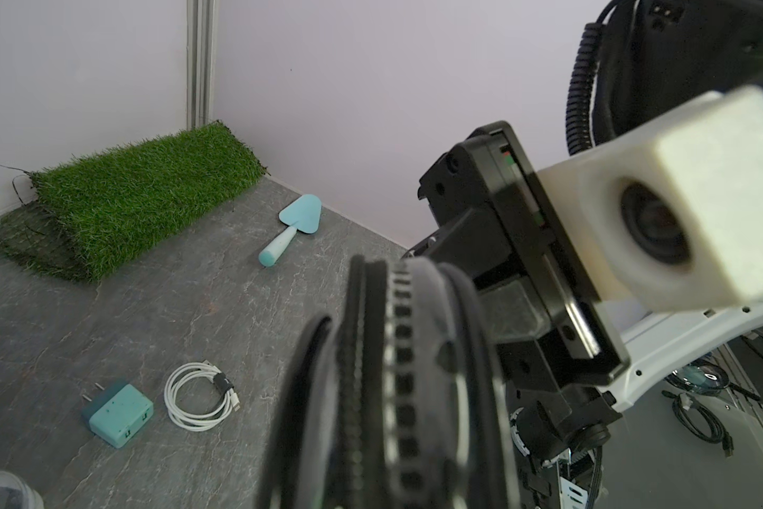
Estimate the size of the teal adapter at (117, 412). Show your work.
True size ≈ 4.9 cm
Endpoints: (100, 395), (137, 431)
Apparent size = √((137 - 100)² + (431 - 395)²) = 52 px
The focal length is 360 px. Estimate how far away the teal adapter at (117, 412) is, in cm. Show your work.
Distance = focal length × true size / apparent size = 360 × 4.9 / 52 = 33.9 cm
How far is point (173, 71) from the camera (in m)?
0.68
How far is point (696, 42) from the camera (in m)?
0.10
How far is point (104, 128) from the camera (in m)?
0.59
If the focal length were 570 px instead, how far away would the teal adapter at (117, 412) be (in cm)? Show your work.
Distance = focal length × true size / apparent size = 570 × 4.9 / 52 = 53.7 cm
